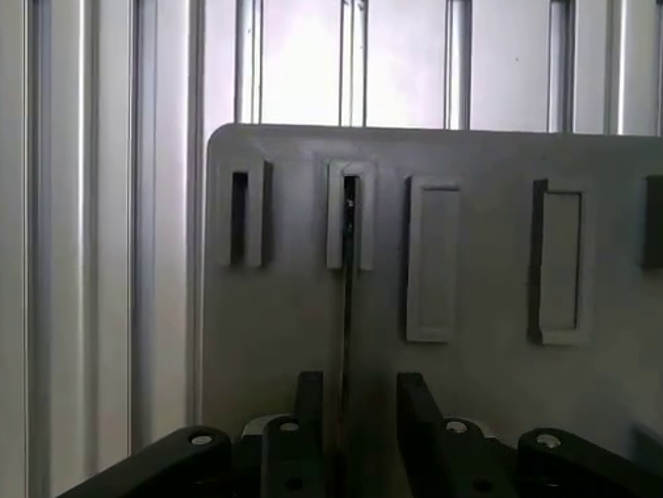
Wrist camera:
> Range to the holder plate at pixel (638, 340)?
around 192 mm
> If you measured straight from the holder plate at pixel (638, 340) to the ram at pixel (347, 301) with a ruler, what would you get?
around 109 mm
> How far from the camera would you say point (88, 180) is?
around 194 mm
> How far back from the lens is point (128, 125)?
around 193 mm
